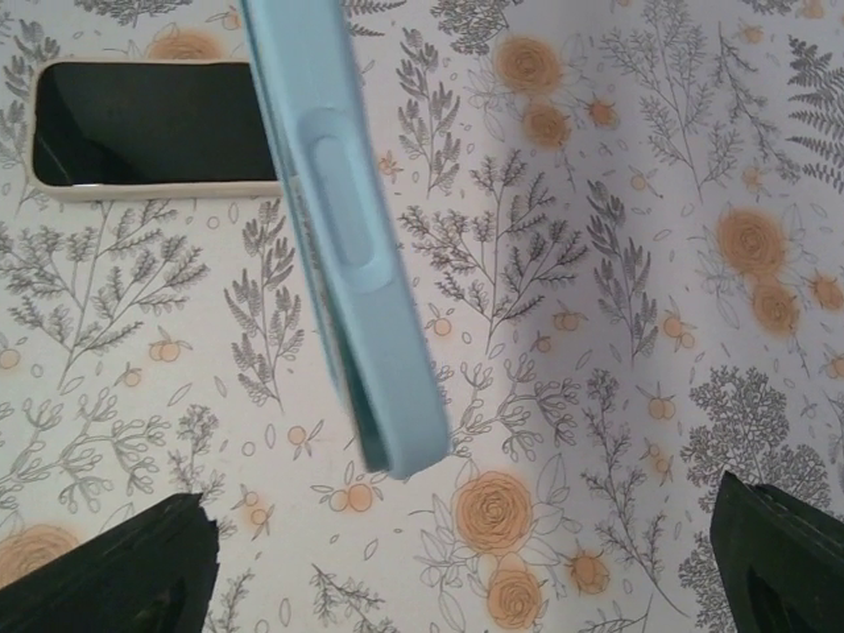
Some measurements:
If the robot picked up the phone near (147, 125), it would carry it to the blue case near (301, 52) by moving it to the right in the frame.
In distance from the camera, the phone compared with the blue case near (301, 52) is farther.
